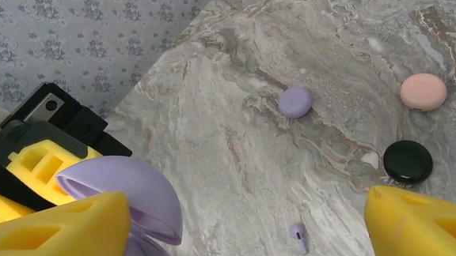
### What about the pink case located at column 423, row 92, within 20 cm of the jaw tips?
No.

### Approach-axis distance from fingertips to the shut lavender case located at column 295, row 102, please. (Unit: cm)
Approximately 32.4 cm.

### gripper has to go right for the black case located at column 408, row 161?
Yes.

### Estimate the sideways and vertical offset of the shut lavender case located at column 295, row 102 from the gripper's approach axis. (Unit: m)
0.073 m to the right; 0.145 m down.

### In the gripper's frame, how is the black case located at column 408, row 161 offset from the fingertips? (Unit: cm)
17.6 cm to the right; 14.7 cm down; 19.5 cm forward.

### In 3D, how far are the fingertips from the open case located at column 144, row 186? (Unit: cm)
Approximately 3.3 cm.

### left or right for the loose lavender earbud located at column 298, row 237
Right.

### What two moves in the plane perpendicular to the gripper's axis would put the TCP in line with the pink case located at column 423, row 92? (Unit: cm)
21.3 cm to the right; 9.5 cm down.

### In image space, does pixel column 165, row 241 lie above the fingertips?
No.

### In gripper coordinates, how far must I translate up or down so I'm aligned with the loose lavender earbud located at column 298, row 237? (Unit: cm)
23.8 cm down.

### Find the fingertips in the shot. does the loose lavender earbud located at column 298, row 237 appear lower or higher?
Lower.

